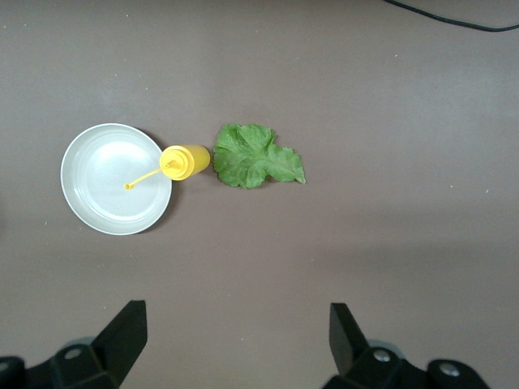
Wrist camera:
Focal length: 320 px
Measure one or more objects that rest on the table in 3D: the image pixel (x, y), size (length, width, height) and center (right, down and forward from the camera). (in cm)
- yellow squeeze bottle: [177, 162], [9.9, 4.5, 15.4], [-13.0, -4.8, 49.0] cm
- green lettuce leaf: [244, 156], [15.7, 10.8, 2.4], [-0.2, -6.7, 54.8] cm

